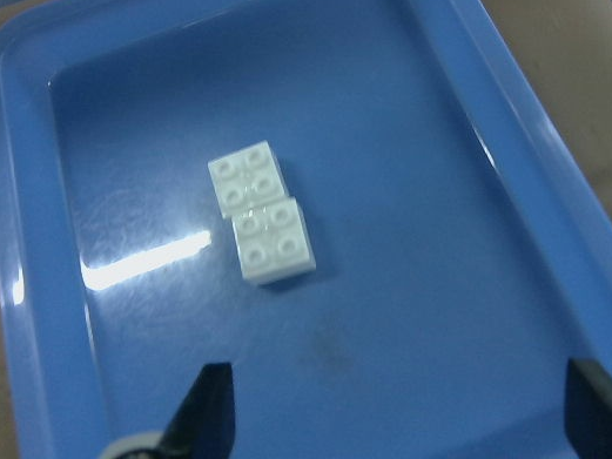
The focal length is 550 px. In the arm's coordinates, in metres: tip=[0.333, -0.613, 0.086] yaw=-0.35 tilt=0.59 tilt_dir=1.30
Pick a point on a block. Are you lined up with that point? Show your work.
Block: pixel (274, 247)
Spot straight below the gripper: (397, 402)
Offset right in the picture ≈ -0.053 m
Offset up in the picture ≈ 0.066 m
Picture right, in the arm's axes = (cos(yaw), sin(yaw)) = (cos(-0.35), sin(-0.35)) = (0.939, -0.343)
Picture up, in the arm's axes = (-sin(yaw), cos(yaw)) = (0.343, 0.939)
Move = offset right * picture right + offset up * picture up = -0.053 * (0.939, -0.343) + 0.066 * (0.343, 0.939) = (-0.027, 0.080) m
Target = tip + move = (0.333, -0.613) + (-0.027, 0.080) = (0.306, -0.533) m
Length of the move = sqrt((-0.027)^2 + 0.080^2) = 0.084 m
Lined up (within 0.02 m)? 0.084 >= 0.02, so no
